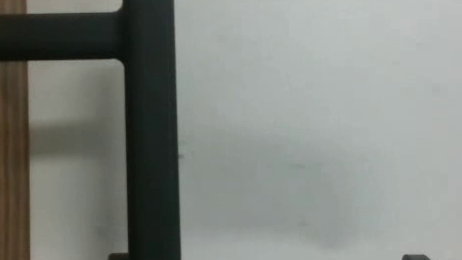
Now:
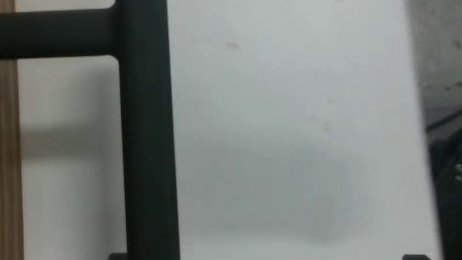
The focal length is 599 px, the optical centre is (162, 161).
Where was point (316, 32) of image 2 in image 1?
out of view
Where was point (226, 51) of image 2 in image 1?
out of view
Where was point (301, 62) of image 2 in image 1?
out of view
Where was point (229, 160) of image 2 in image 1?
out of view
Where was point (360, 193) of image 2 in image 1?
out of view
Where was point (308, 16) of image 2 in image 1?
out of view
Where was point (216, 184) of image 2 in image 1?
out of view
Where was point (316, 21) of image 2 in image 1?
out of view
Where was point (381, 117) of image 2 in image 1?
out of view
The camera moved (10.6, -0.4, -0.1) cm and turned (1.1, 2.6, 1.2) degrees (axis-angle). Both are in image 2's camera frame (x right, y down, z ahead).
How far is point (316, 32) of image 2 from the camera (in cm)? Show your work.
Same point in image 1: out of view, so can't triangulate
Depth ≈ 25.6 cm
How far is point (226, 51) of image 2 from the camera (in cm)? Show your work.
Same point in image 1: out of view, so can't triangulate
Depth ≈ 25.4 cm
